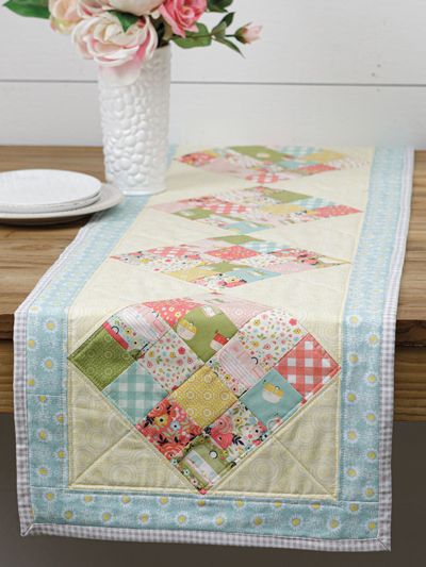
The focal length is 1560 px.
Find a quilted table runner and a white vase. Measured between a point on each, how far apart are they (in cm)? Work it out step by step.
Quilted table runner: at (223, 356), depth: about 192.5 cm
White vase: at (137, 127), depth: about 245.4 cm
Gap across the image: about 36.1 cm
Depth gap = 245.4 - 192.5 = 52.9 cm
Straight-line distance = sqrt(gap across the image^2 + depth gap^2) = sqrt(36.1^2 + 52.9^2) = 64.0 cm
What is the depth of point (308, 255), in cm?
215.2
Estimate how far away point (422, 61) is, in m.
2.785
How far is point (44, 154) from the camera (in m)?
2.808
